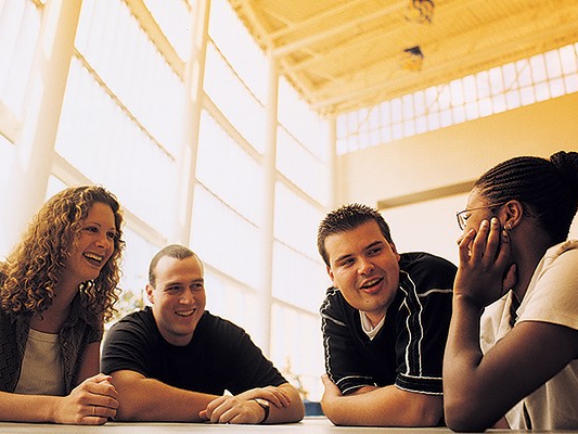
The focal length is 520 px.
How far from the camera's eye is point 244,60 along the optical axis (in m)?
14.3

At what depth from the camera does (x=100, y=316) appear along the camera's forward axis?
264cm

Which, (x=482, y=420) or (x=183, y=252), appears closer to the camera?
(x=482, y=420)

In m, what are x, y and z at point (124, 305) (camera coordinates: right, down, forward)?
(-2.39, 1.28, 7.56)

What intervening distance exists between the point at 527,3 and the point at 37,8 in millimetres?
13213

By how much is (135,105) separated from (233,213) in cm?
392

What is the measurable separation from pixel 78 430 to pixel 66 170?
588cm

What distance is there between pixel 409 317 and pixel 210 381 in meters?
1.39

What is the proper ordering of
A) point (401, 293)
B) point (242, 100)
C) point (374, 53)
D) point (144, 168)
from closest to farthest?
point (401, 293) → point (144, 168) → point (242, 100) → point (374, 53)

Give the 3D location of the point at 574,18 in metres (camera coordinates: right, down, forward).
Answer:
(8.39, -5.82, 14.95)

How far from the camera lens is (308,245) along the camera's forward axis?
15747 millimetres

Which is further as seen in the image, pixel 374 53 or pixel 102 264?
pixel 374 53

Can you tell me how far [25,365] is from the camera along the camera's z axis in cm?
229

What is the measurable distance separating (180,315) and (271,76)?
12.7m

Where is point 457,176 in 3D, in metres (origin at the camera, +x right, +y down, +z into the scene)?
(5.27, -1.27, 16.02)

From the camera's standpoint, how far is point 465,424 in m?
1.33

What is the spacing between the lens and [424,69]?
1589 centimetres

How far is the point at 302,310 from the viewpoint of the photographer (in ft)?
47.8

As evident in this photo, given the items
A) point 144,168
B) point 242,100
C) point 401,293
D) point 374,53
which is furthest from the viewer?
point 374,53

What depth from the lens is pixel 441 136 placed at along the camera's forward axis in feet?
54.6

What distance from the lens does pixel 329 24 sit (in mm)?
15224

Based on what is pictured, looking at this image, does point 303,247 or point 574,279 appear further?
point 303,247

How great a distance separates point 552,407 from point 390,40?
1584 centimetres
